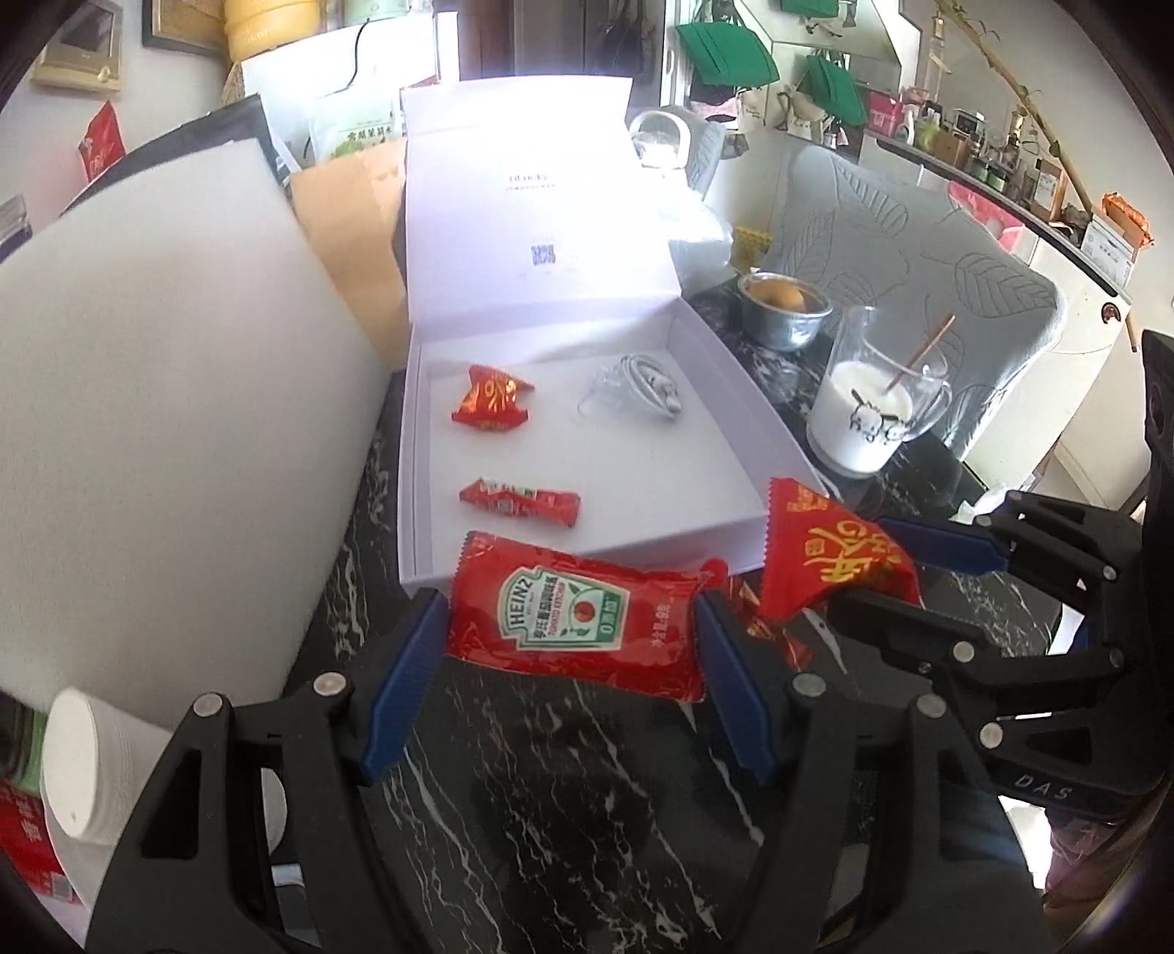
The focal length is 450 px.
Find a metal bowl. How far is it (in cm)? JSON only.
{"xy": [780, 329], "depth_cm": 37.8}
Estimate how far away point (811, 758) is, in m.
0.054
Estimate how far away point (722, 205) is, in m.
2.003
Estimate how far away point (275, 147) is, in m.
0.414
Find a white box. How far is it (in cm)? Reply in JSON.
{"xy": [503, 190], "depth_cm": 34.1}
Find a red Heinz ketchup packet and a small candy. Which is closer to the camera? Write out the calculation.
Red Heinz ketchup packet: at (536, 610), depth ≈ 11.5 cm
Small candy: at (491, 402), depth ≈ 30.9 cm
Compare the depths: 11.5 < 30.9
Answer: red Heinz ketchup packet
